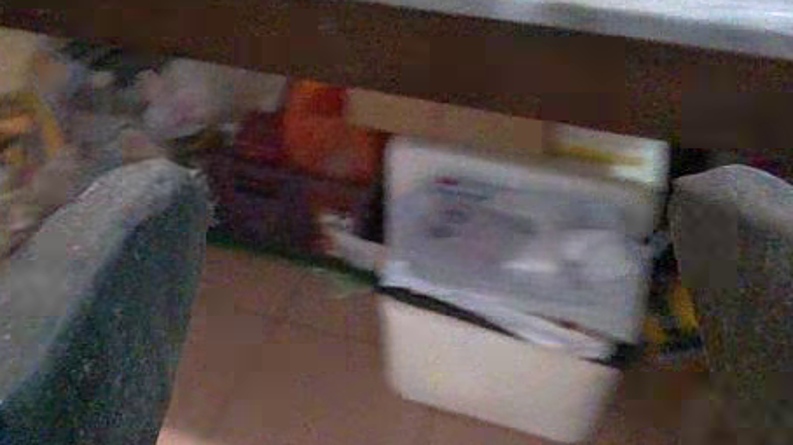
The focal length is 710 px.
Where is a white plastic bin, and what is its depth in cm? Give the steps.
Position in the image: (449, 363)
Edges: (382, 342), (600, 411)
Apparent span = √((600 − 382)² + (411 − 342)²) = 229 px
Physical span ≈ 29.6 cm
Depth = focal length × physical span ÷ apparent span = 710 × 29.6 ÷ 229 = 91.8 cm
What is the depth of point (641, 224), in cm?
95.4
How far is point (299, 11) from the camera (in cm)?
47.0
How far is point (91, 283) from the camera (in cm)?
6.7
